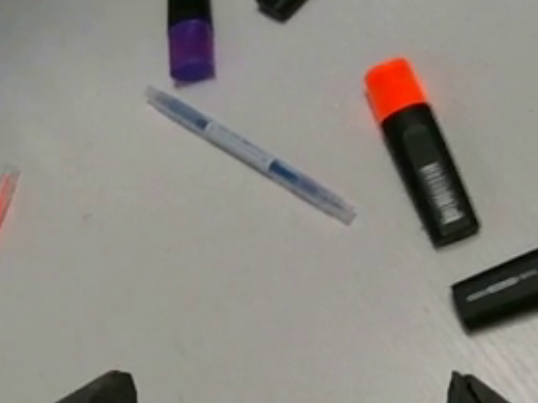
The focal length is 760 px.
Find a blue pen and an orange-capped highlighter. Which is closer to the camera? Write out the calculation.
Blue pen: at (170, 105), depth ~ 43.5 cm
Orange-capped highlighter: at (396, 95), depth ~ 38.5 cm
Comparison: 38.5 < 43.5
Closer: orange-capped highlighter
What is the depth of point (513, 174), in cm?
37.3
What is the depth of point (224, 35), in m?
0.450
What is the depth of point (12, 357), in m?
0.405
